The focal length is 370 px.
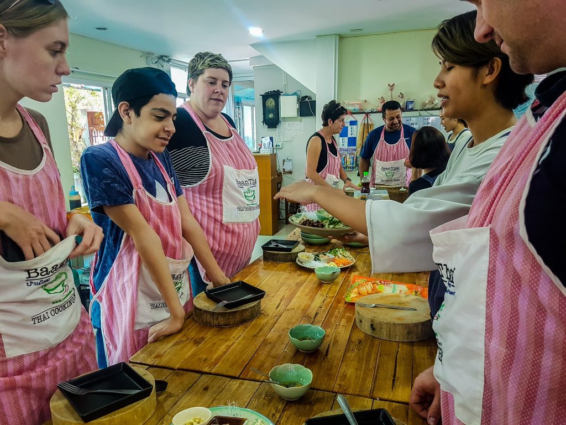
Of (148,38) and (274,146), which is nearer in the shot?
(148,38)

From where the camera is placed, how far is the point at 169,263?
5.05 feet

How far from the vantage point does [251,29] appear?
5.73 meters

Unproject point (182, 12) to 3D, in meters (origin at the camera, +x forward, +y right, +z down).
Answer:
(4.83, -1.32, -2.63)

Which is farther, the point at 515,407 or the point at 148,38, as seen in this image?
the point at 148,38

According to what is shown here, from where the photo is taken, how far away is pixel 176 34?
19.1ft

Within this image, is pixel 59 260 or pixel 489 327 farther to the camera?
pixel 59 260

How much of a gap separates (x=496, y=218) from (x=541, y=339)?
0.71ft

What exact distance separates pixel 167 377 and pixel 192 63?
1.74 metres

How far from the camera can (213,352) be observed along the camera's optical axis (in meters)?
1.21

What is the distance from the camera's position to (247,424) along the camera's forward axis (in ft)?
2.80

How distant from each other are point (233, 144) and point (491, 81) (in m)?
1.46

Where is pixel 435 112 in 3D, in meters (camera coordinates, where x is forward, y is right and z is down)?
(5.80, 2.41, -1.58)

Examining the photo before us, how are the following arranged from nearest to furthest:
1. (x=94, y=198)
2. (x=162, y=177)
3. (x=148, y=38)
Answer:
(x=94, y=198) < (x=162, y=177) < (x=148, y=38)

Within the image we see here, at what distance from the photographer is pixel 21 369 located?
3.53 feet

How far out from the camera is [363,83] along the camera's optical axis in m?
6.15

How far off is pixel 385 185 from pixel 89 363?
12.8ft

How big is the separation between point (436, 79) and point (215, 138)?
50.1 inches

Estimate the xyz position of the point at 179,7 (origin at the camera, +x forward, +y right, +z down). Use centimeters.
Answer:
(464, -131, -259)

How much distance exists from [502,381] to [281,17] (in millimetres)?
5489

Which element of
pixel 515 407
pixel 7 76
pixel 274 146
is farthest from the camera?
pixel 274 146

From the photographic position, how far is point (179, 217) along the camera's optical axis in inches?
66.3

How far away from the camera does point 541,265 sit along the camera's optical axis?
56 centimetres
